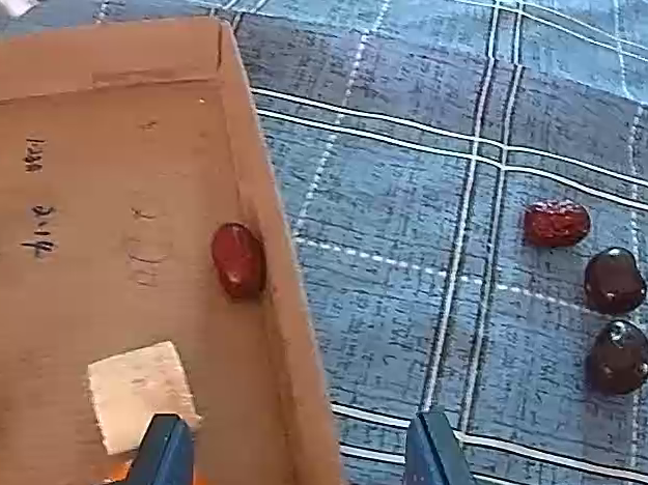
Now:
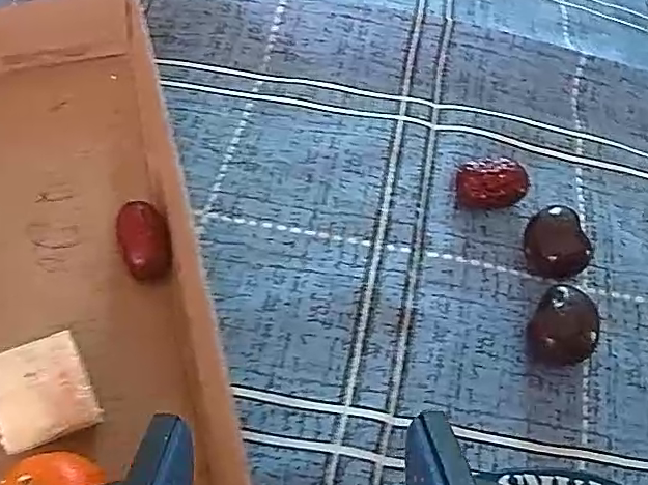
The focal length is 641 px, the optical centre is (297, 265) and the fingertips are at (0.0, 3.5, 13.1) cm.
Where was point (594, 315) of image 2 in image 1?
[646, 349]
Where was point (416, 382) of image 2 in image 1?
[486, 404]
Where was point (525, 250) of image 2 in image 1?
[585, 286]
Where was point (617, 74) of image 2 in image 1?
out of view
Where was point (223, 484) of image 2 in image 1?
out of view
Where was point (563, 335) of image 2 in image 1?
[619, 366]
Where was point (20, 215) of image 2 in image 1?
[114, 228]
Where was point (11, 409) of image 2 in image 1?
[115, 413]
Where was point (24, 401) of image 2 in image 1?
[129, 406]
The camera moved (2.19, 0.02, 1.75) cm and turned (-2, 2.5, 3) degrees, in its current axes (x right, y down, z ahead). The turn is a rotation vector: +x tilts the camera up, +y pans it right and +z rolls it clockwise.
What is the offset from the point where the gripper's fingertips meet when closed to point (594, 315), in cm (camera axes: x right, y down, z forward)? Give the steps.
In image 1: (646, 349)
Lens distortion: too large to triangulate
Estimated depth ≈ 21.2 cm
Right of the camera ≈ 10.7 cm
Down from the camera ≈ 1.8 cm
From the fingertips = (right, down, depth) - fingertips = (10.7, 1.8, 21.2) - (0.0, 3.5, 13.1) = (10.7, -1.7, 8.1) cm
Between the fingers? no
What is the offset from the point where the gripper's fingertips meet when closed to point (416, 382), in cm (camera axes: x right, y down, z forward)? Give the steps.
In image 1: (486, 404)
Lens distortion: too large to triangulate
Estimated depth ≈ 21.7 cm
Right of the camera ≈ 4.1 cm
Down from the camera ≈ 4.1 cm
From the fingertips = (right, down, depth) - fingertips = (4.1, 4.1, 21.7) - (0.0, 3.5, 13.1) = (4.1, 0.6, 8.6) cm
Between the fingers? no
